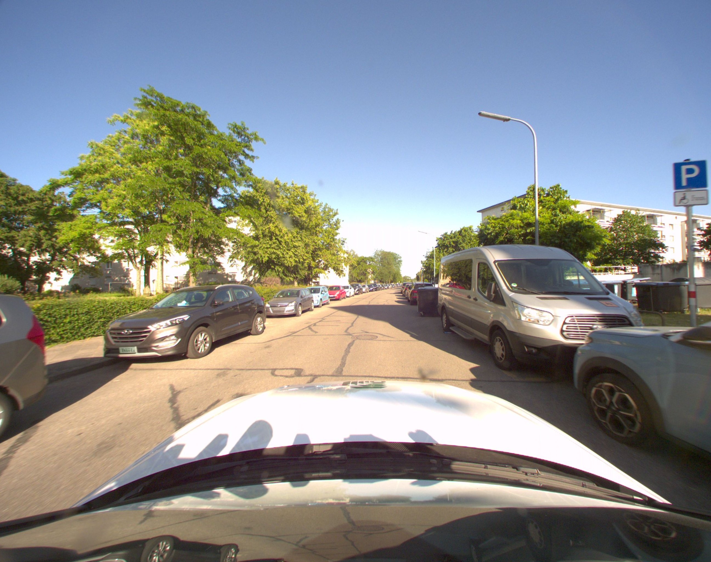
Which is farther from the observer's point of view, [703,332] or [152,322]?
[152,322]

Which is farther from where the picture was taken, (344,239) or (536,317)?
(344,239)

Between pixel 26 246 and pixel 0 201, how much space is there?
487 cm

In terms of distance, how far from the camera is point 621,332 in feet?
8.59

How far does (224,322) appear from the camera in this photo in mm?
6770

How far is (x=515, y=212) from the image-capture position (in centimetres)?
1299

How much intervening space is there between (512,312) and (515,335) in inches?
15.1

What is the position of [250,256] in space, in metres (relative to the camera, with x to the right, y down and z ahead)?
(-13.51, -2.80, 32.80)

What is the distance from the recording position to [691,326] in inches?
77.5

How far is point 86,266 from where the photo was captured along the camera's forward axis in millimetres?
40610

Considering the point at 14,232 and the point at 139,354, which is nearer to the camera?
the point at 139,354

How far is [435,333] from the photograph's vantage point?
810 centimetres

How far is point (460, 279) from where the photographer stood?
22.4 feet

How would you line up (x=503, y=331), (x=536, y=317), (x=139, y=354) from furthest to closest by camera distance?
(x=139, y=354) > (x=503, y=331) > (x=536, y=317)

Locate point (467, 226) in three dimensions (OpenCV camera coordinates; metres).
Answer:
(11.48, -5.59, 28.51)

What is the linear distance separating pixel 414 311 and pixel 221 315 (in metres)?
10.4

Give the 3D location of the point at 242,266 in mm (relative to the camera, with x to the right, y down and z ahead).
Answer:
(-18663, -1963, 42192)

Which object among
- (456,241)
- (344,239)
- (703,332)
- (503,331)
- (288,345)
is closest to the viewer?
(703,332)

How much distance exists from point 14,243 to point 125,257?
18.3 m

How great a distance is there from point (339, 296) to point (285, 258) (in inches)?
439

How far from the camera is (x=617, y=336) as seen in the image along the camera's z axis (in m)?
2.63

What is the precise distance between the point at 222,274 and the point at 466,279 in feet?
145

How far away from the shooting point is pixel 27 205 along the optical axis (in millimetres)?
30236
